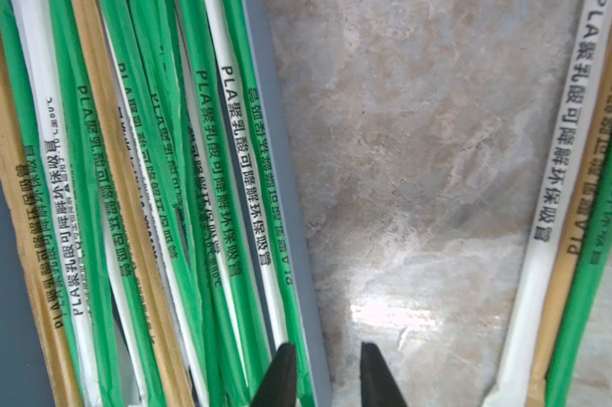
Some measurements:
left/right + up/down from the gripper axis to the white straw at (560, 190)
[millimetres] Right: 88 mm / up: 26 mm.
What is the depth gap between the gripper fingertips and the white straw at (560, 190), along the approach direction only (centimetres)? 5.2 cm.
